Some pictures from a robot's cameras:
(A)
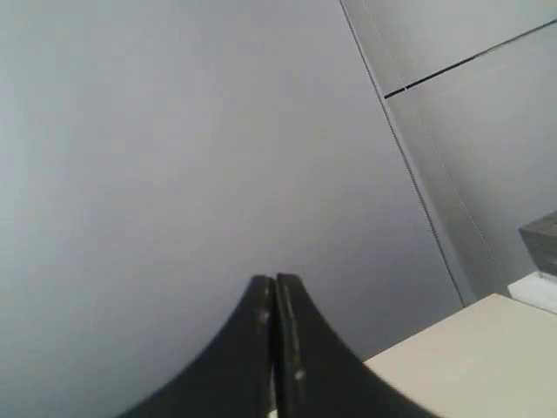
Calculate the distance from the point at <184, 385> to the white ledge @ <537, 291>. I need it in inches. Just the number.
27.4
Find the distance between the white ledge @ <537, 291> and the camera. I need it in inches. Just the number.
24.8
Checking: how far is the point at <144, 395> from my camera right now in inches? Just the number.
33.3
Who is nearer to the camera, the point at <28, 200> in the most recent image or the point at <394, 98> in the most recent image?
point at <28, 200> in the most recent image
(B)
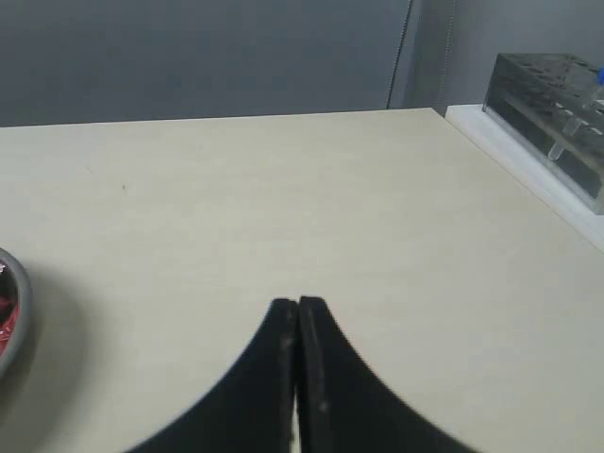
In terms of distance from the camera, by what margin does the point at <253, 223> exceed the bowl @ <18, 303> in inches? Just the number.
5.2
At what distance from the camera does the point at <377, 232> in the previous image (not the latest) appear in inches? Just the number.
36.9
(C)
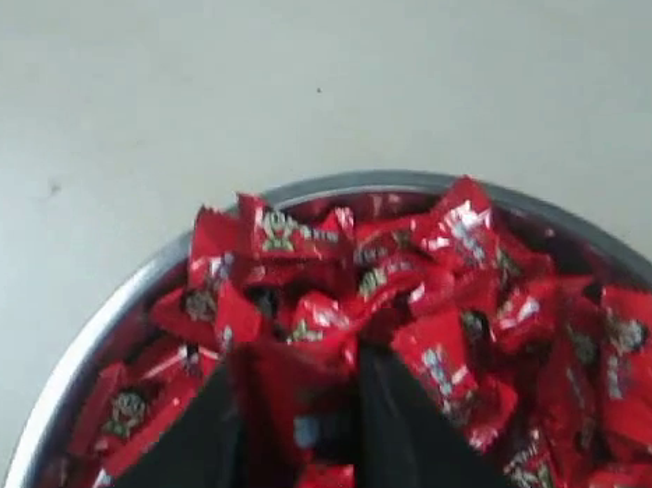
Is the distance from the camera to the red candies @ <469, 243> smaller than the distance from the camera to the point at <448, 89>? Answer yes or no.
Yes
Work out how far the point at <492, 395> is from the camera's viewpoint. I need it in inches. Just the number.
8.4
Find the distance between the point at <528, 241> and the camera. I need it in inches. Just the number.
9.5
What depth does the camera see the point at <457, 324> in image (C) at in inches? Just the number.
8.6
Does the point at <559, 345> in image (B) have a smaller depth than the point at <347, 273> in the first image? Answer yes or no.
Yes
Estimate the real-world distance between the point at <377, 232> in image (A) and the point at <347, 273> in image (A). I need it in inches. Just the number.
4.4
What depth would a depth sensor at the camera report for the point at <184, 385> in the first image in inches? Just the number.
2.6
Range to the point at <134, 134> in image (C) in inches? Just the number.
11.9
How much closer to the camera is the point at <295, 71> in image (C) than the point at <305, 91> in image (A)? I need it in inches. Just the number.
22.7
